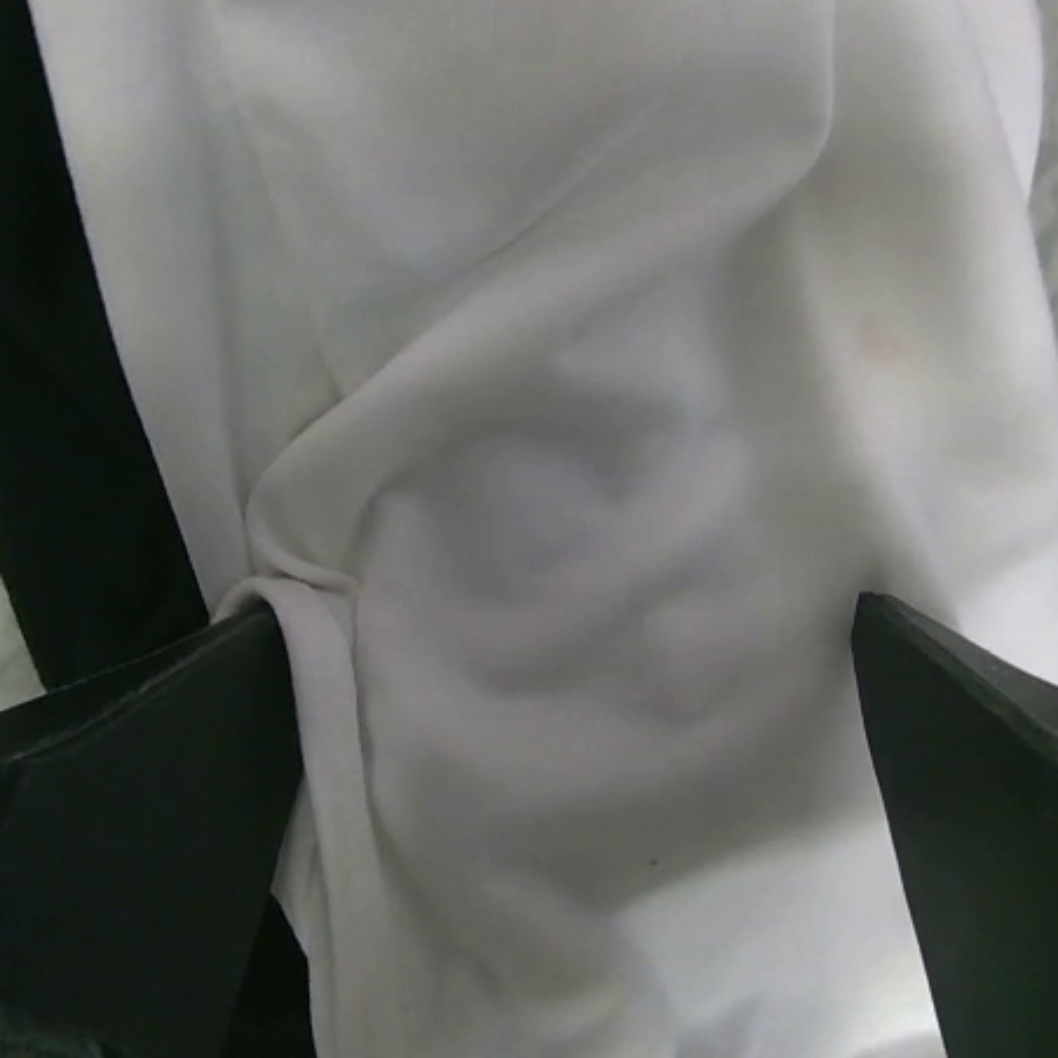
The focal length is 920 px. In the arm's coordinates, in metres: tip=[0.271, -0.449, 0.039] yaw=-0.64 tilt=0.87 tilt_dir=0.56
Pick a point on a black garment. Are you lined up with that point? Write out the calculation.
Black garment: pixel (62, 477)
Where the gripper would land, going straight down: (589, 609)
Gap right in the picture ≈ -0.075 m
Gap up in the picture ≈ 0.022 m
Picture right, in the arm's axes = (cos(yaw), sin(yaw)) = (cos(-0.64), sin(-0.64)) = (0.802, -0.597)
Picture up, in the arm's axes = (-sin(yaw), cos(yaw)) = (0.597, 0.802)
Move = gap right × picture right + gap up × picture up = -0.075 × (0.802, -0.597) + 0.022 × (0.597, 0.802) = (-0.047, 0.062) m
New position = tip + move = (0.271, -0.449) + (-0.047, 0.062) = (0.224, -0.387) m
Distance to move = √((-0.047)² + 0.062²) = 0.078 m
Lined up (within 0.02 m)? 0.078 ≥ 0.02, so no
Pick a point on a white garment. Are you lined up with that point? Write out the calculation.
White garment: pixel (573, 294)
Where the gripper would land, going straight down: (589, 609)
Gap right in the picture ≈ -0.014 m
Gap up in the picture ≈ 0.046 m
Picture right, in the arm's axes = (cos(yaw), sin(yaw)) = (cos(-0.64), sin(-0.64)) = (0.802, -0.597)
Picture up, in the arm's axes = (-sin(yaw), cos(yaw)) = (0.597, 0.802)
Move = gap right × picture right + gap up × picture up = -0.014 × (0.802, -0.597) + 0.046 × (0.597, 0.802) = (0.016, 0.045) m
New position = tip + move = (0.271, -0.449) + (0.016, 0.045) = (0.287, -0.404) m
Distance to move = √(0.016² + 0.045²) = 0.048 m
Lined up (within 0.02 m)? 0.048 ≥ 0.02, so no
